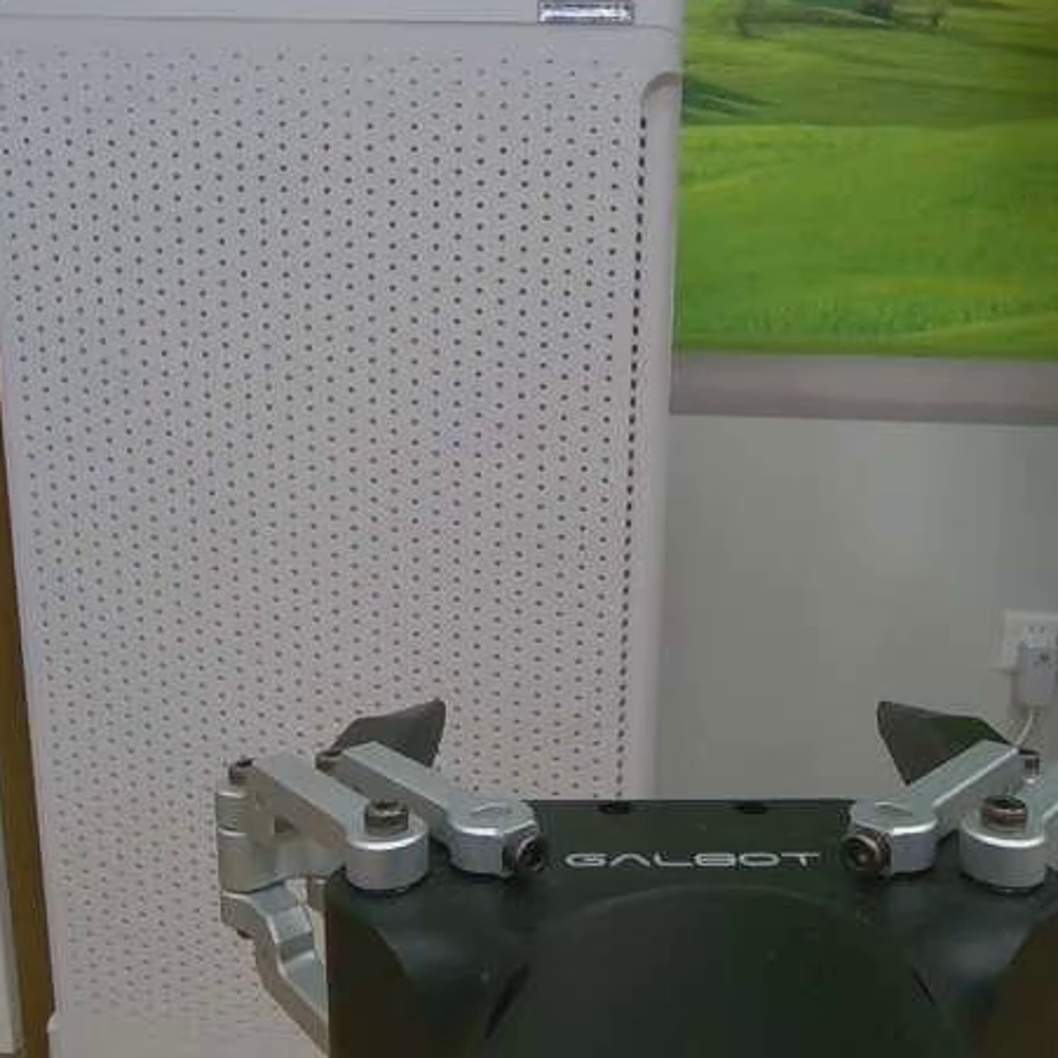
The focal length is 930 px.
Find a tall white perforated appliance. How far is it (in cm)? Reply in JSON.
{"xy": [334, 224], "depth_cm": 70.8}
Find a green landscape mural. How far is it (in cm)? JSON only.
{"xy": [932, 156], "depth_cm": 116.2}
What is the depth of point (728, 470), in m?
1.257
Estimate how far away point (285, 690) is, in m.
0.786
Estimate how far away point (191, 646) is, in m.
0.783
